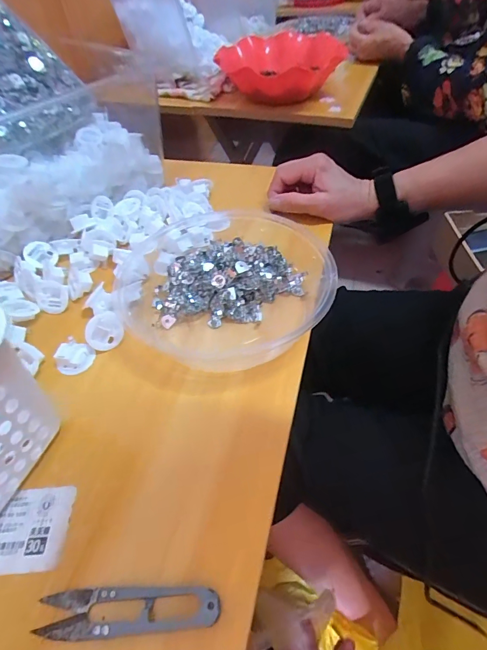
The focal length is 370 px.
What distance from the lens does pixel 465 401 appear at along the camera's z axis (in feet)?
1.00

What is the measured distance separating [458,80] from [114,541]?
32.98 inches

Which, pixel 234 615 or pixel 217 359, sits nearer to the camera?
pixel 234 615

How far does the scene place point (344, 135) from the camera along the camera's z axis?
0.76 m

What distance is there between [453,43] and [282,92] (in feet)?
1.83

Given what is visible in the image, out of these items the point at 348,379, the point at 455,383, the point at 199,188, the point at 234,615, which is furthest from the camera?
the point at 199,188

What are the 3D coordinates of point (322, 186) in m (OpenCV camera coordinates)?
(0.089, -0.156, 0.411)

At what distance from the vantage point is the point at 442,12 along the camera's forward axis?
796 millimetres

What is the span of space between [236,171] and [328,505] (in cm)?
44.8

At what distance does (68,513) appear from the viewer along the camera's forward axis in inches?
9.50

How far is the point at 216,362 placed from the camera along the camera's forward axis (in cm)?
30.8

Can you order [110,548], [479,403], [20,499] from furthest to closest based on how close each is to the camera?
[479,403] → [20,499] → [110,548]

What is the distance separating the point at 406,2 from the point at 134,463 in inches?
42.75

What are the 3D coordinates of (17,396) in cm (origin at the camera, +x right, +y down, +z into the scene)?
(-13.7, 4.3, 22.1)

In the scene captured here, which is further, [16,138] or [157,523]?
[16,138]

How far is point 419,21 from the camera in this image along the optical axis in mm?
792

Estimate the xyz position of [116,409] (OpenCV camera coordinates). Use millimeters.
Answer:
(-100, 66, 288)

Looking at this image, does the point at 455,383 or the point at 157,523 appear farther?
the point at 455,383

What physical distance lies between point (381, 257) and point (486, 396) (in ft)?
2.74

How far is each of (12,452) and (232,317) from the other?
0.19 meters

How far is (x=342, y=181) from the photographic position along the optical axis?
0.42 m

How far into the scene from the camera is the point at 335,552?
42.9 centimetres

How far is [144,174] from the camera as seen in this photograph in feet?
1.55
